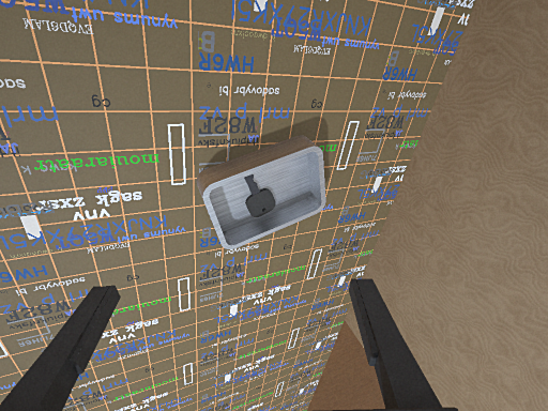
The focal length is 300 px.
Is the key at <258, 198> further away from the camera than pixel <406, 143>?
No

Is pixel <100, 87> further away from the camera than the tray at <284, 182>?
No

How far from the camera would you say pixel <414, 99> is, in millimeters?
Around 286 mm

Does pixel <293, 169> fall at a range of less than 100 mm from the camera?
No

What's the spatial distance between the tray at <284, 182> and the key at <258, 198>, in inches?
Around 1.1 in

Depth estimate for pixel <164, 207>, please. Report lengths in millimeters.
Around 244 mm

